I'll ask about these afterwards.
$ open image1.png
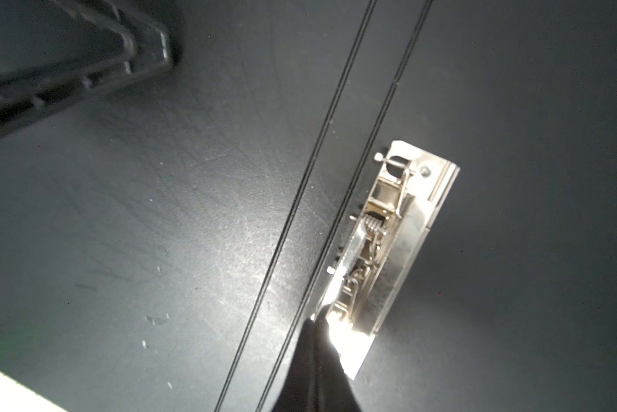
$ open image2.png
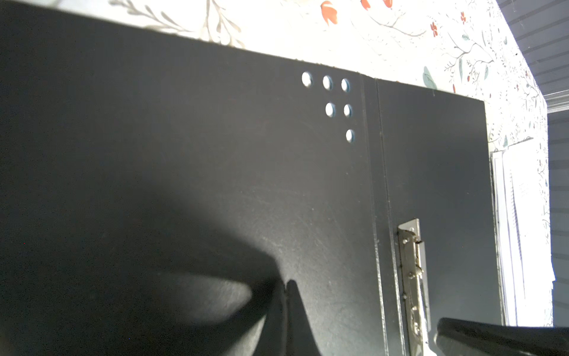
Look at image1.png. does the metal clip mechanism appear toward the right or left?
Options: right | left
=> right
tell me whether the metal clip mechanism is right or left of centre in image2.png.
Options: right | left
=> right
